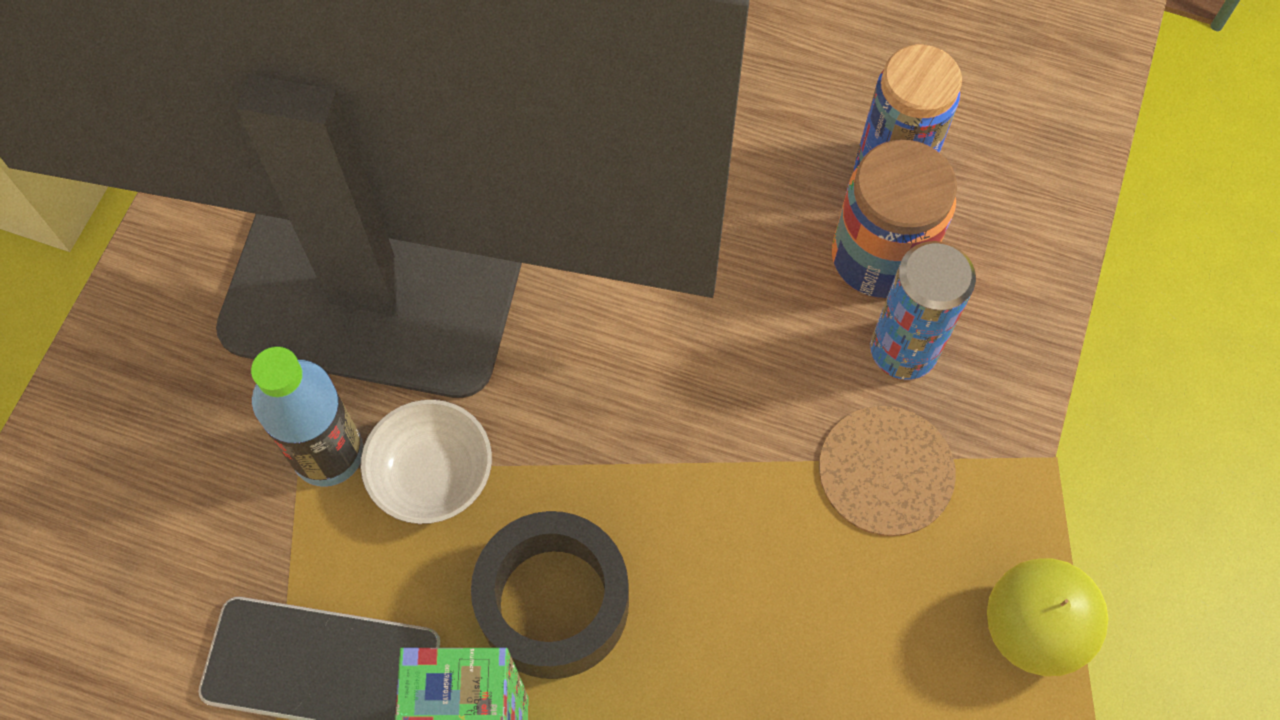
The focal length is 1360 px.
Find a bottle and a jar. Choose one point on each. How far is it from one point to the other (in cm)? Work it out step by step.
Bottle: pixel (305, 417), depth ~ 90.4 cm
Jar: pixel (913, 99), depth ~ 98.5 cm
Difference in the image plane ~ 47.8 cm
Depth difference = 98.5 - 90.4 = 8.1 cm
Straight-line distance = sqrt(difference in the image plane**2 + depth difference**2) = sqrt(47.8**2 + 8.1**2) = 48.5 cm
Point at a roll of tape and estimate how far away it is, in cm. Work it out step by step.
Location: (528, 545)
Edges: (550, 511), (550, 678)
Apparent size = 678 - 511 = 167 px
Real size ~ 11.4 cm
Distance from the camera = focal length * real size / apparent size = 1360 * 11.4 / 167 = 92.8 cm
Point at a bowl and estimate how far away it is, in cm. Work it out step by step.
Location: (426, 461)
Edges: (361, 461), (490, 461)
Apparent size = 490 - 361 = 129 px
Real size ~ 9.4 cm
Distance from the camera = focal length * real size / apparent size = 1360 * 9.4 / 129 = 99.1 cm
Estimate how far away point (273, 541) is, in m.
0.997
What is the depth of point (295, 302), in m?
1.063
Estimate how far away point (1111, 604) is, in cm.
173.7
